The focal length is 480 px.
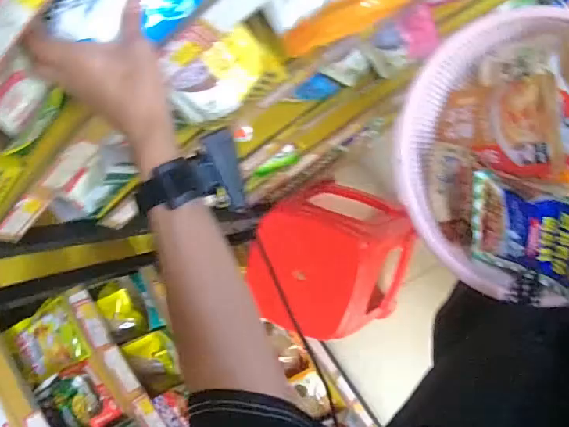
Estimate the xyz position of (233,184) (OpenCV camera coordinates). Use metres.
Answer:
(-0.045, -0.026, 0.419)

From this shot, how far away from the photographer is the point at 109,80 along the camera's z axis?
0.37m

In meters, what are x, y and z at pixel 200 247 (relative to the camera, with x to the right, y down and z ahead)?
(-0.066, 0.026, 0.372)

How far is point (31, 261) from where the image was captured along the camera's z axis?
0.99m

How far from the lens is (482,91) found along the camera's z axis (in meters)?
0.49

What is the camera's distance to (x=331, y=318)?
1.05 m

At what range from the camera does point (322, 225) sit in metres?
1.03

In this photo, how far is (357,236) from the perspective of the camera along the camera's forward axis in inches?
40.04

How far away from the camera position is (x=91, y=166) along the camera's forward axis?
0.70 m

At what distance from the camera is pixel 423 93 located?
49.3 centimetres

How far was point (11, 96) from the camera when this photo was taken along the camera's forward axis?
1.487ft
